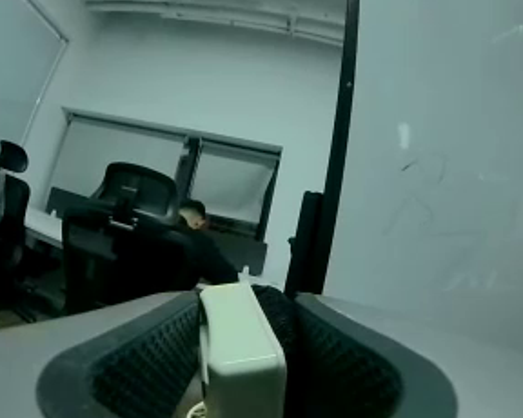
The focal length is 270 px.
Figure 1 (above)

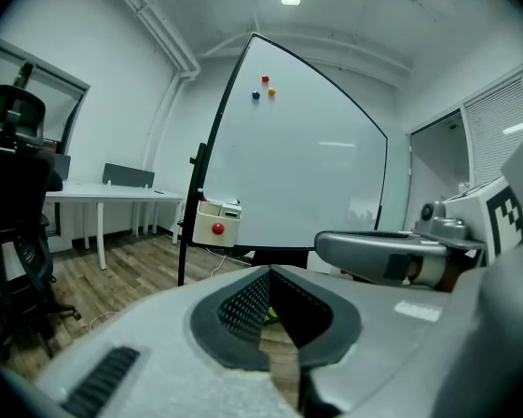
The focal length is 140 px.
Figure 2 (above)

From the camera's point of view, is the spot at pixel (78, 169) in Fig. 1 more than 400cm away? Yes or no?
no
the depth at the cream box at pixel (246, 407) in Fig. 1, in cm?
8.3cm
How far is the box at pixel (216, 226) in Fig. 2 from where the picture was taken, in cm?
34.2cm
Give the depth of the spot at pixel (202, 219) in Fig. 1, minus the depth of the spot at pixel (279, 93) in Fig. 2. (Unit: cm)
118.5cm
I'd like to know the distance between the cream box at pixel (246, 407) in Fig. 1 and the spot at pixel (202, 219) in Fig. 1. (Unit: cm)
158.6cm
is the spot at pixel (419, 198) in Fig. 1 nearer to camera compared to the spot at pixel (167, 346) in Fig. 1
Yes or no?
no
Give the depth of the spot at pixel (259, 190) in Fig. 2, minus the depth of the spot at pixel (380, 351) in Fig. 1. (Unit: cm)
42.5cm
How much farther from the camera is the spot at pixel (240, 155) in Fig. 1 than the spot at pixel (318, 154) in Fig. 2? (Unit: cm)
173.2cm
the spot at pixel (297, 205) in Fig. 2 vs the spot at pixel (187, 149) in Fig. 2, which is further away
the spot at pixel (187, 149) in Fig. 2
